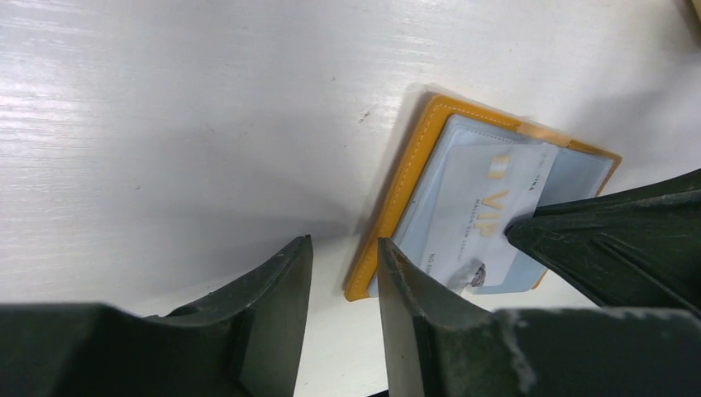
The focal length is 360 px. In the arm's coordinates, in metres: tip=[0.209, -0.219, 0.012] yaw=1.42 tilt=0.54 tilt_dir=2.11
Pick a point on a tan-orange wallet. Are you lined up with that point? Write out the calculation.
Tan-orange wallet: at (444, 107)
Going straight down, the gripper lands at: (337, 232)
Error right in the picture: about 0.046 m
Error up in the picture: about 0.050 m
Picture right, in the arm's axes = (cos(yaw), sin(yaw)) = (cos(1.42), sin(1.42)) = (0.150, 0.989)
Picture up, in the arm's axes = (-sin(yaw), cos(yaw)) = (-0.989, 0.150)
Move = error right * picture right + error up * picture up = 0.046 * (0.150, 0.989) + 0.050 * (-0.989, 0.150) = (-0.043, 0.053) m
New position = tip + move = (0.209, -0.219) + (-0.043, 0.053) = (0.166, -0.166) m
Length of the move = sqrt((-0.043)^2 + 0.053^2) = 0.068 m
Lined up (within 0.02 m)? 0.068 >= 0.02, so no
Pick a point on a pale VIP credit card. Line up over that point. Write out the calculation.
Pale VIP credit card: at (495, 174)
Going straight down, the gripper lands at: (337, 232)
Error right in the picture: about 0.077 m
Error up in the picture: about 0.016 m
Picture right, in the arm's axes = (cos(yaw), sin(yaw)) = (cos(1.42), sin(1.42)) = (0.150, 0.989)
Picture up, in the arm's axes = (-sin(yaw), cos(yaw)) = (-0.989, 0.150)
Move = error right * picture right + error up * picture up = 0.077 * (0.150, 0.989) + 0.016 * (-0.989, 0.150) = (-0.004, 0.079) m
New position = tip + move = (0.209, -0.219) + (-0.004, 0.079) = (0.205, -0.140) m
Length of the move = sqrt((-0.004)^2 + 0.079^2) = 0.079 m
Lined up before moving (within 0.02 m)? 0.079 >= 0.02, so no
